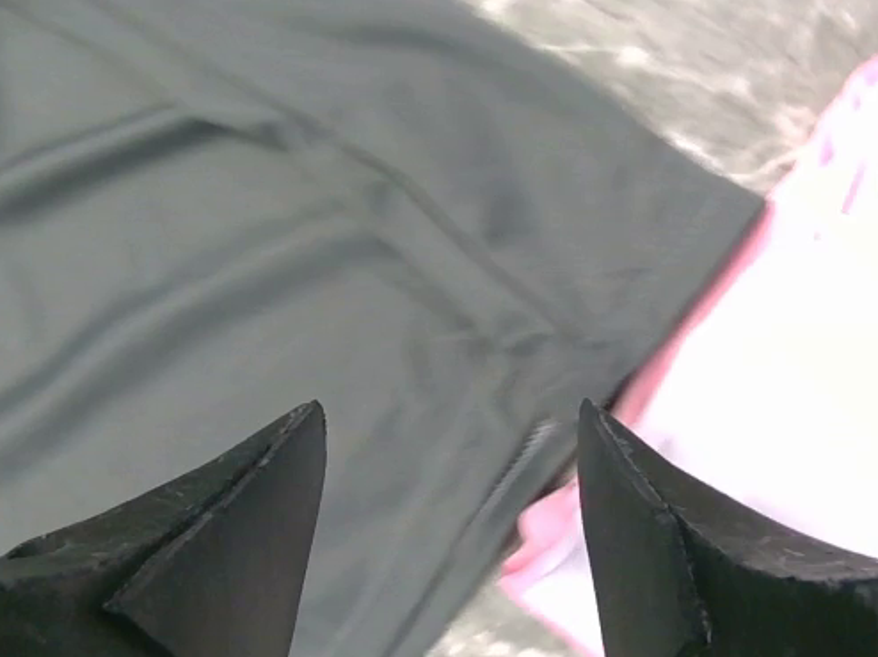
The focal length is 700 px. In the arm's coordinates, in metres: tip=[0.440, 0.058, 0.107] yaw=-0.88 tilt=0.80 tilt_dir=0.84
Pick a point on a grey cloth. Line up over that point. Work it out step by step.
Grey cloth: at (228, 176)
Going straight down, the gripper lands at: (501, 364)
Error right in the picture ≈ -0.098 m
Error up in the picture ≈ 0.065 m
Picture right, in the arm's axes = (cos(yaw), sin(yaw)) = (cos(-0.88), sin(-0.88)) = (0.637, -0.771)
Picture up, in the arm's axes = (-sin(yaw), cos(yaw)) = (0.771, 0.637)
Move = error right × picture right + error up × picture up = -0.098 × (0.637, -0.771) + 0.065 × (0.771, 0.637) = (-0.012, 0.117) m
Target = tip + move = (0.440, 0.058) + (-0.012, 0.117) = (0.428, 0.175) m
Distance to move = √((-0.012)² + 0.117²) = 0.118 m
Lined up before the move (within 0.02 m)? 0.118 ≥ 0.02, so no
